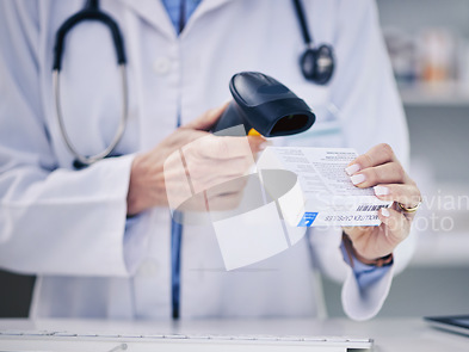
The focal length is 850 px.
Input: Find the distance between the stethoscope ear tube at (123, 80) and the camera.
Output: about 1007 millimetres
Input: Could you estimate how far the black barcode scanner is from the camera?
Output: about 816 millimetres
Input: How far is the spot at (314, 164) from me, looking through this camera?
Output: about 818 millimetres
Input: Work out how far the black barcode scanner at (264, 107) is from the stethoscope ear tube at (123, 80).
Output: about 263 millimetres
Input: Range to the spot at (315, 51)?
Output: about 995 millimetres
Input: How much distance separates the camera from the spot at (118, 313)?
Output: about 1037 millimetres
